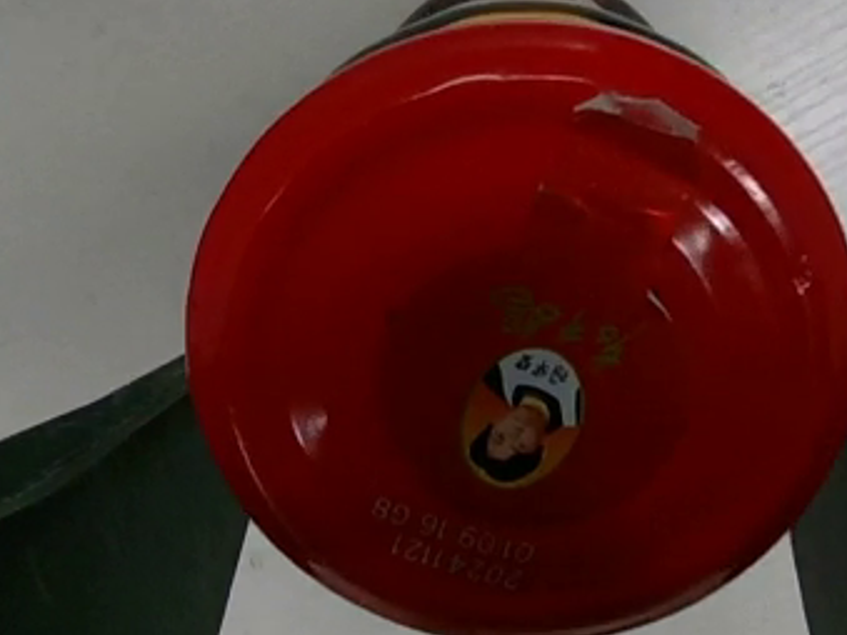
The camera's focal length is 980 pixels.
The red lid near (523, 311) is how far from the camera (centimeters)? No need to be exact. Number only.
9

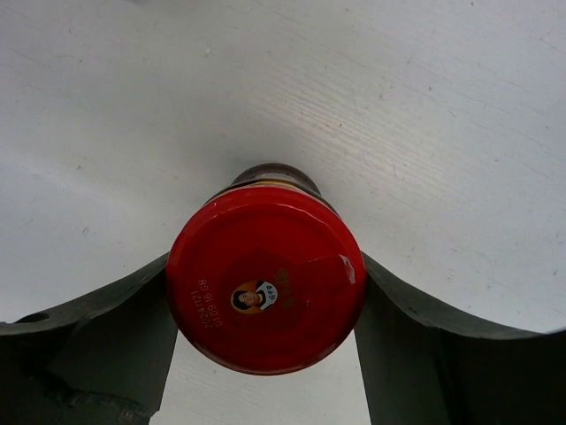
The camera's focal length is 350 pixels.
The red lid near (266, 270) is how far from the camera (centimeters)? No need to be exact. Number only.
11

